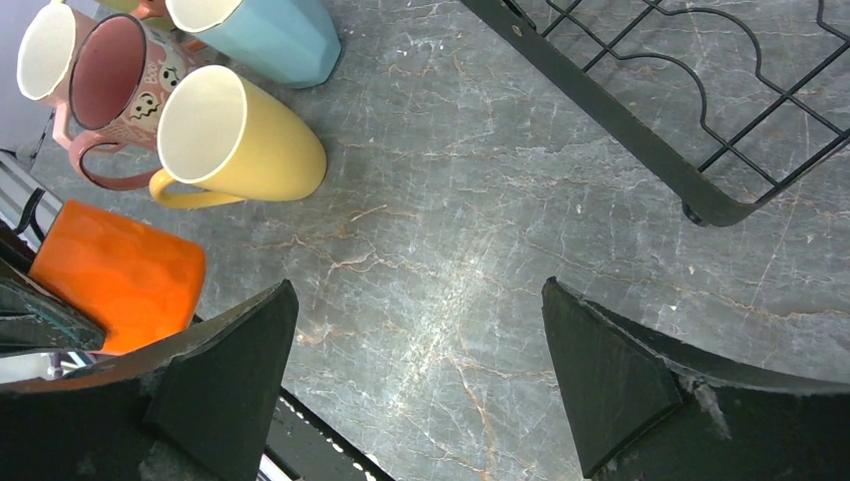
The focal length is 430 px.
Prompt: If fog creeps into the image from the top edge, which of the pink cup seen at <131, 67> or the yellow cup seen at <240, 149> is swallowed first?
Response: the pink cup

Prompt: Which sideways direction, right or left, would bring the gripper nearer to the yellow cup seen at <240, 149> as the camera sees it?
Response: left

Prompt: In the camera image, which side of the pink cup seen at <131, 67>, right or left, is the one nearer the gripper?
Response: right

